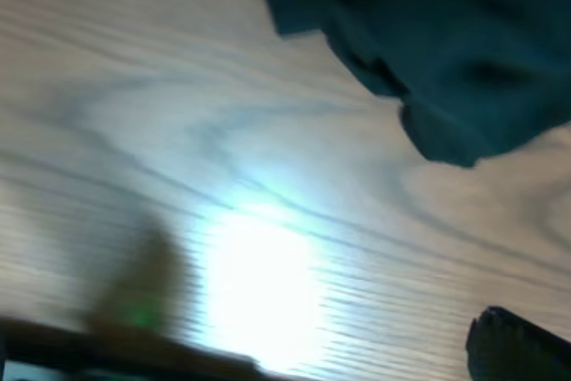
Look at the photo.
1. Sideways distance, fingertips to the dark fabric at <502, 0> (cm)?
11.4 centimeters to the right
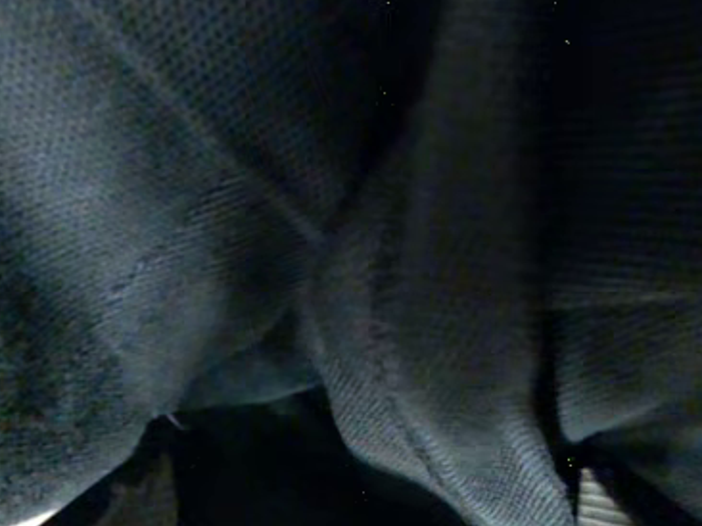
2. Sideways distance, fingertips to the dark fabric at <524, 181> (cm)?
1.7 centimeters to the right
